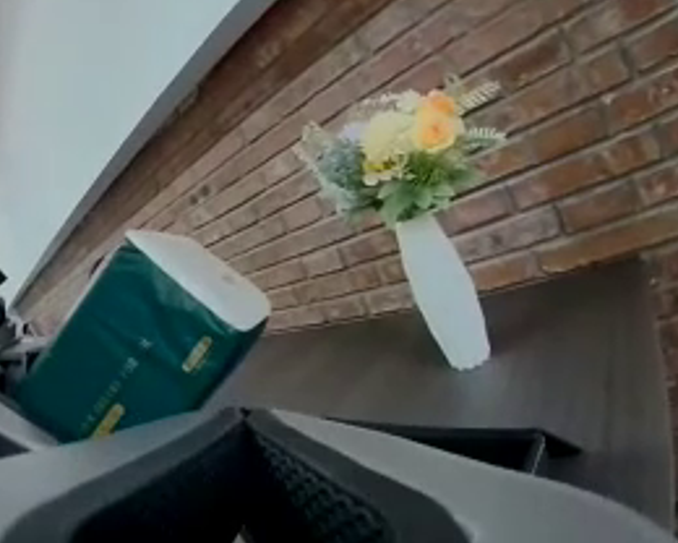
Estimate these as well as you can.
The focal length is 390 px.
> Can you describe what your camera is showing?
I see a tilted view of a dark surface against a brick wall, with a vase of flowers, a green package with a white top, and my gripper's grey and black fingers at the bottom.
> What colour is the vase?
The vase is white.
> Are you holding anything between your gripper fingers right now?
No, nothing visible
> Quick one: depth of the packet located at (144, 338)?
approx. 16 centimetres
